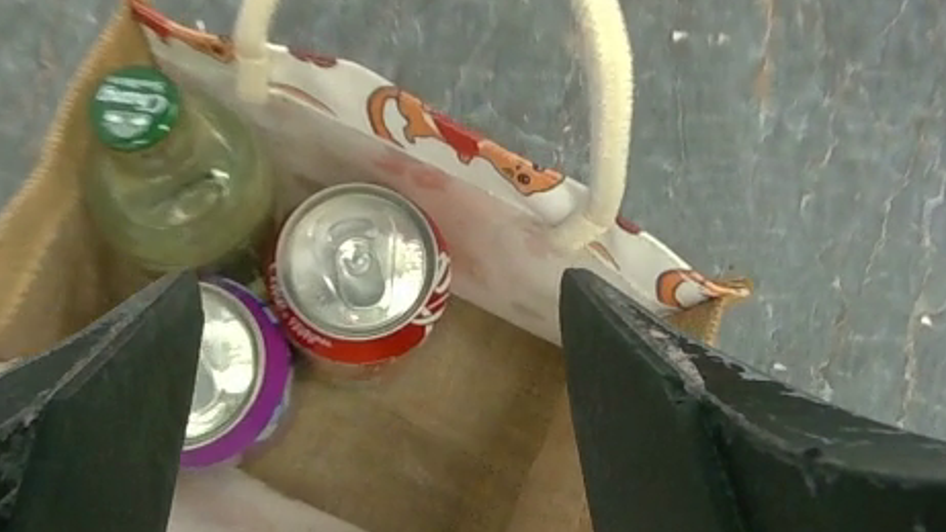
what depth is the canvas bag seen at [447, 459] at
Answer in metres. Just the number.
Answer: 0.354
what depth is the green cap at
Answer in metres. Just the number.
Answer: 0.225
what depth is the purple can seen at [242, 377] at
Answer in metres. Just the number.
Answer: 0.256
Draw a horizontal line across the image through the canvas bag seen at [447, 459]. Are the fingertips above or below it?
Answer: above
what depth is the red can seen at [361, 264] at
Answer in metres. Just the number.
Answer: 0.267
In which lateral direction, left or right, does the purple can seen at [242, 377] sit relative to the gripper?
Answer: left
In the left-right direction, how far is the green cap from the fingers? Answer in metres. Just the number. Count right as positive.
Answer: -0.068
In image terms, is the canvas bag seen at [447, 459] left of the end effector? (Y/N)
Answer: N
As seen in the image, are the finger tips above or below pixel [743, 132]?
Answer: below
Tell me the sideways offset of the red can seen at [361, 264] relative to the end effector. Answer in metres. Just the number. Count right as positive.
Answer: -0.006
